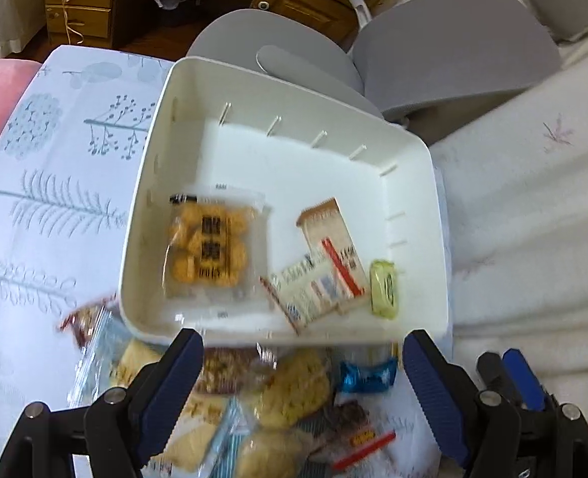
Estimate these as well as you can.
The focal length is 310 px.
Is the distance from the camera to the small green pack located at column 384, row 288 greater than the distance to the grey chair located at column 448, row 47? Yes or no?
no

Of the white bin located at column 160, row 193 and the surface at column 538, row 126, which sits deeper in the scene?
the surface at column 538, row 126

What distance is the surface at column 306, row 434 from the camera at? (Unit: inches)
9.7 inches

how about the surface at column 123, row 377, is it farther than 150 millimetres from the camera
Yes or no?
yes

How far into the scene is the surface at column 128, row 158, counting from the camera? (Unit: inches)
11.2 inches

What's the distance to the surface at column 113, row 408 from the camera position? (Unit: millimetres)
63 millimetres

